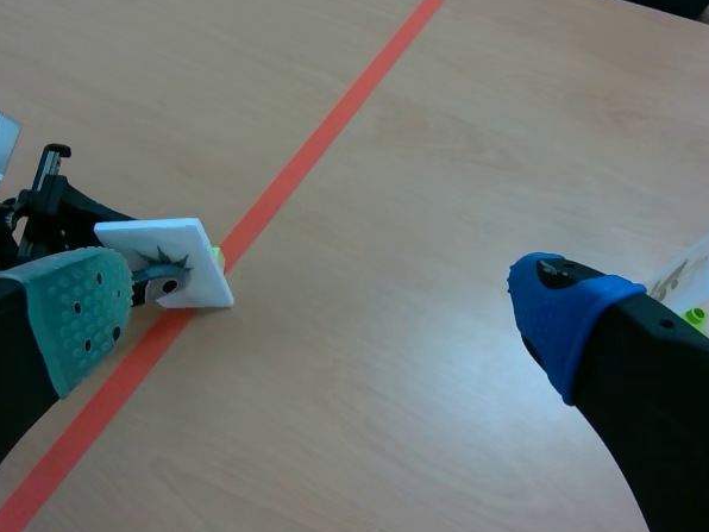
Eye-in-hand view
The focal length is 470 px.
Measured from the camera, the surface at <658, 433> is 7.0cm away.
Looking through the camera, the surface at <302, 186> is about 38.9cm away.
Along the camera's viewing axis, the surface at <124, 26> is 49.3cm out.
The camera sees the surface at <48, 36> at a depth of 48.3cm.
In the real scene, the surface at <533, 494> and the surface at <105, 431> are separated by 26.7cm, point to point.
